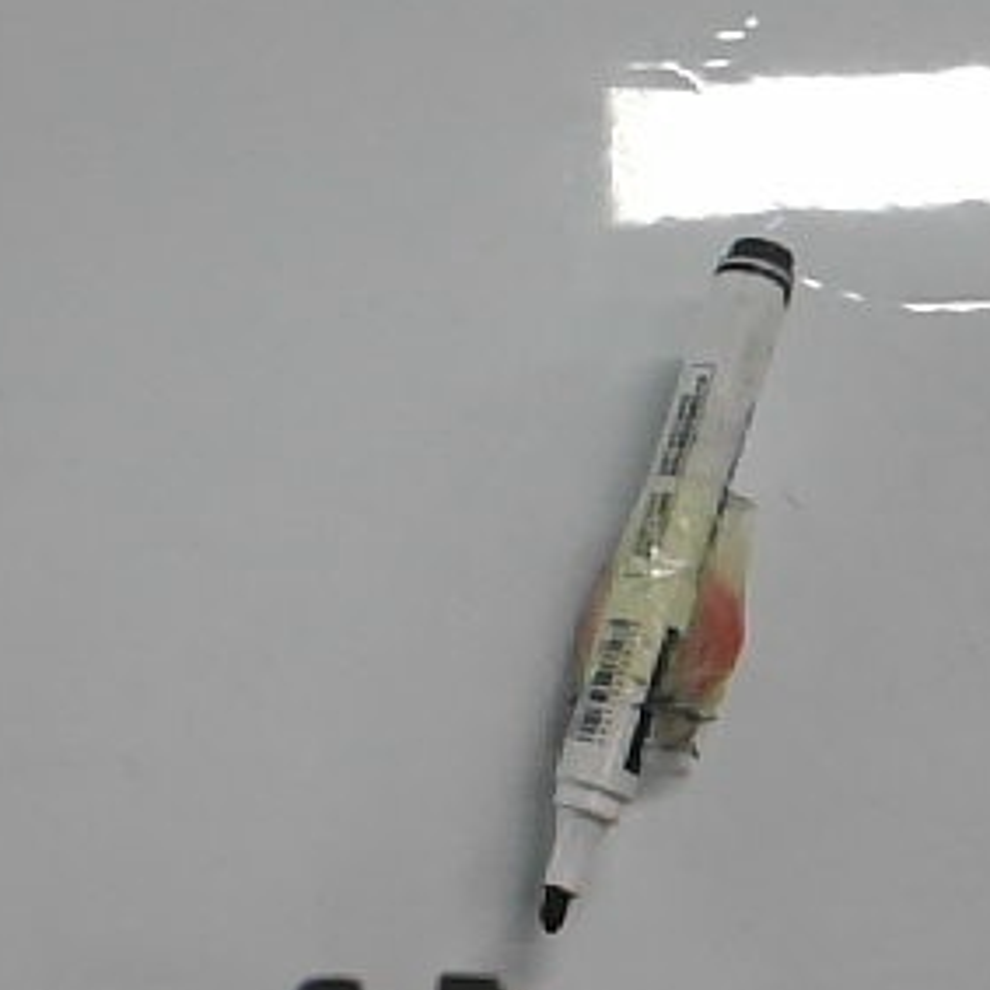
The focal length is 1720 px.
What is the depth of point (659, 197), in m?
0.365
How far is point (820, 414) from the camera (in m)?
0.349
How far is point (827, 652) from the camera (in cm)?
33.4
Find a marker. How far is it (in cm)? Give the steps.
Pixel: (680, 508)
Edges: (544, 926), (766, 240)
Span in the image = sqrt((766 - 544)**2 + (926 - 240)**2) = 721 px
True span ~ 13.6 cm
Depth = focal length * true span / span in the image = 1720 * 13.6 / 721 = 32.4 cm
